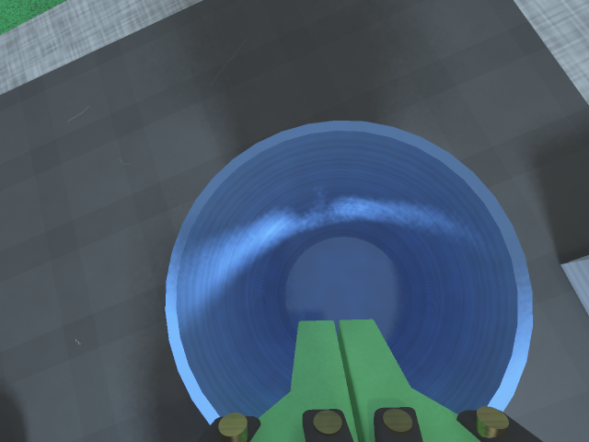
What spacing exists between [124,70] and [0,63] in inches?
3.78

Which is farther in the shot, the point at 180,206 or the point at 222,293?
the point at 180,206

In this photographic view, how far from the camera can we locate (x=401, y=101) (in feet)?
0.617

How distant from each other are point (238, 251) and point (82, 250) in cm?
12.4

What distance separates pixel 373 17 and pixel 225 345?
192mm

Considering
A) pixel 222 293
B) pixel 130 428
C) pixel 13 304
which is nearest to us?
pixel 222 293

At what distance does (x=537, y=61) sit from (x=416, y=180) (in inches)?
5.37

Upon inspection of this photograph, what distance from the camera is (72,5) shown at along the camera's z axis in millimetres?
244

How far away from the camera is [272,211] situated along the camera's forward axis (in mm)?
127

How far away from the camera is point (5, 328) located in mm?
195

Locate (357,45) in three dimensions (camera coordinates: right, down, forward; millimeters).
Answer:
(35, -98, 200)

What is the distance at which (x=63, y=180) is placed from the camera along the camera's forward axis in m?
0.211

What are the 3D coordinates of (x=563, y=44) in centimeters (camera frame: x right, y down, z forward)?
(13.7, -9.0, 18.3)

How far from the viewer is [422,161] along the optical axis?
0.310 ft

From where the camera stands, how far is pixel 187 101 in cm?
20.9

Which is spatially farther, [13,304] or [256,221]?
[13,304]

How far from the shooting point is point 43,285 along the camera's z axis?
19.7 cm

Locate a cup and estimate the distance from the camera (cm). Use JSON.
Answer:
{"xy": [347, 259], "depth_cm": 17.0}
